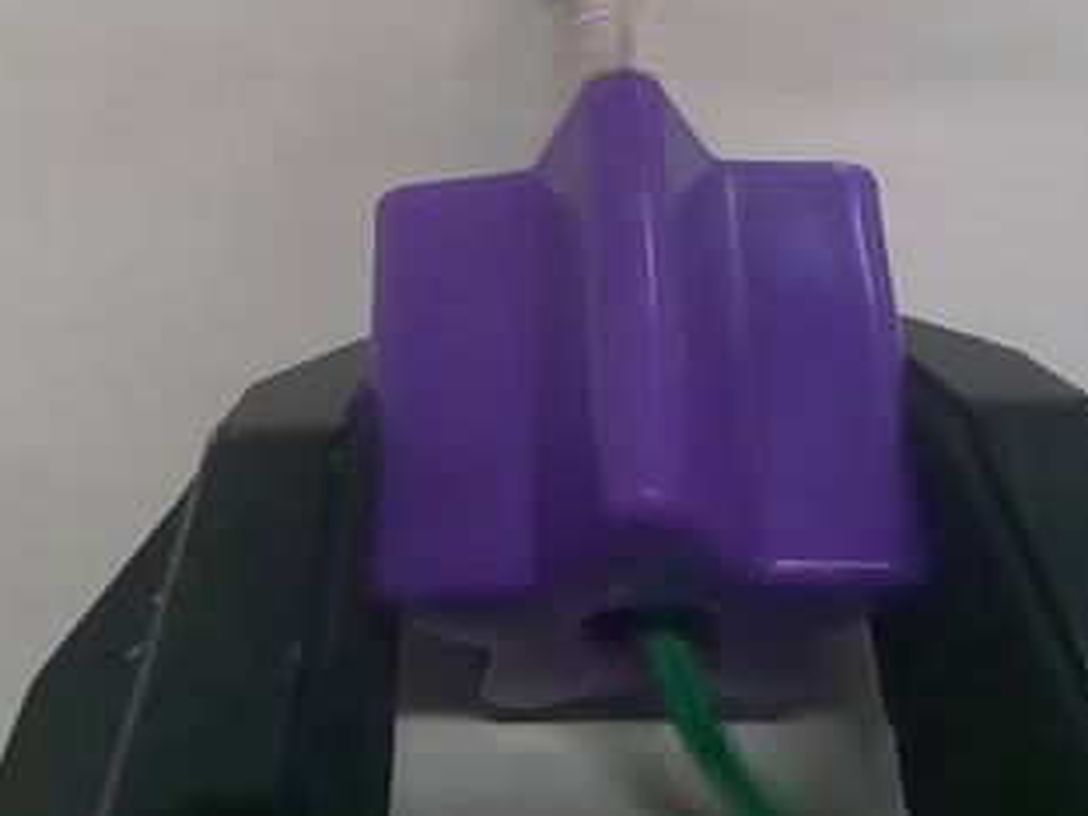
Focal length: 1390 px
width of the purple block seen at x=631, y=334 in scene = 1.2 inches
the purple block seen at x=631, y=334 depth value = 2.9 inches
